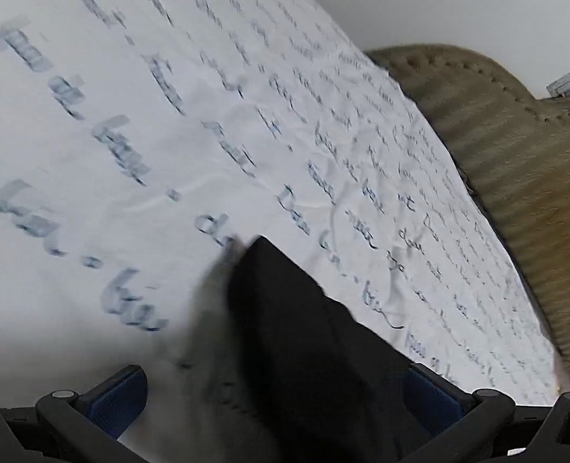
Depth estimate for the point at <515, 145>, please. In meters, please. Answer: 1.032 meters.
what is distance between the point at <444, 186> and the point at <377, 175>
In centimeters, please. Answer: 27.2 centimeters.
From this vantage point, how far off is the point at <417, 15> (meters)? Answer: 0.899 meters.
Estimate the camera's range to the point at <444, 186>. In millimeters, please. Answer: 637 millimeters.
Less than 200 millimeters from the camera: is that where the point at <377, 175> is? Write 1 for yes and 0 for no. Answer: 0
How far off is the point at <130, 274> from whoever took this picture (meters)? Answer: 0.152 meters.
